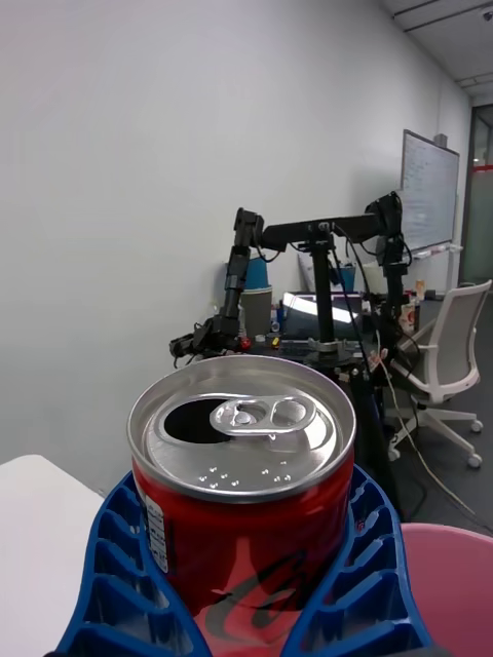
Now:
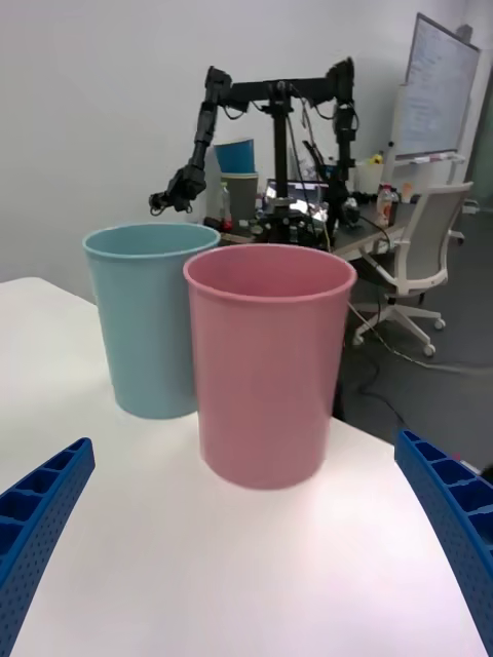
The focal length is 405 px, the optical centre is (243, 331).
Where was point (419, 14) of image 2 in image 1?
[405, 130]
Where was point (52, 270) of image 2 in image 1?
[56, 411]
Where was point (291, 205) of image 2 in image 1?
[339, 350]
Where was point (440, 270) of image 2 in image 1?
[470, 370]
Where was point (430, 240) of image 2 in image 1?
[457, 341]
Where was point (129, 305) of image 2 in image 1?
out of view
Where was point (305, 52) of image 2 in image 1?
[305, 168]
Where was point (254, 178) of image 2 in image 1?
[268, 291]
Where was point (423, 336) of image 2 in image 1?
[465, 444]
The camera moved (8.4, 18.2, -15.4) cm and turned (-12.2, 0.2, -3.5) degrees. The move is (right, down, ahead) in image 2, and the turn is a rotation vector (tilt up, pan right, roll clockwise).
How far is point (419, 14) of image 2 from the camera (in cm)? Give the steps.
In image 1: (405, 130)
Lens distortion: too large to triangulate
Estimated depth ≈ 269.4 cm
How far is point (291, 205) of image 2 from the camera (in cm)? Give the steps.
In image 1: (339, 350)
Lens distortion: small
With the camera's turn undone = (339, 350) rotated by (12.2, -0.2, 3.5) degrees = (340, 269)
Parallax in y = 269 - 205 = 64 px
Pixels from centre = 269 - 331 = -62 px
Depth = (focal length * move down - pixels from centre * move ahead) / parallax = (405 * 18.2 - (-62) * (-15.4)) / 64 = (7371 - 954.8) / 64 = 6416.2 / 64 = 100.3 cm
